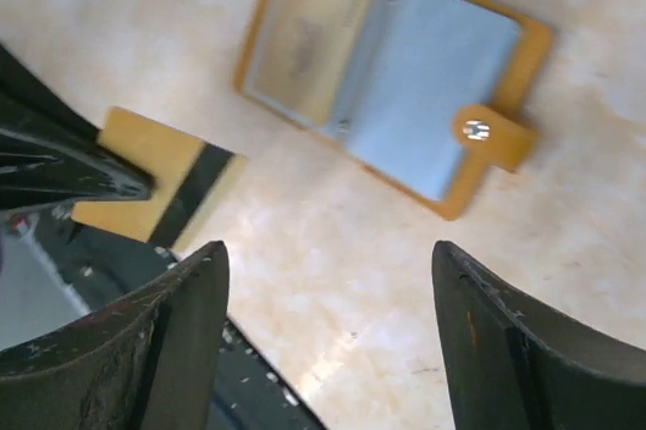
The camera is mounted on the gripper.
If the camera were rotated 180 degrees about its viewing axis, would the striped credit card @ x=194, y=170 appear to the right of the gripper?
yes
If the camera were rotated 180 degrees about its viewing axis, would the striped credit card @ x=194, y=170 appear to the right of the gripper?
yes
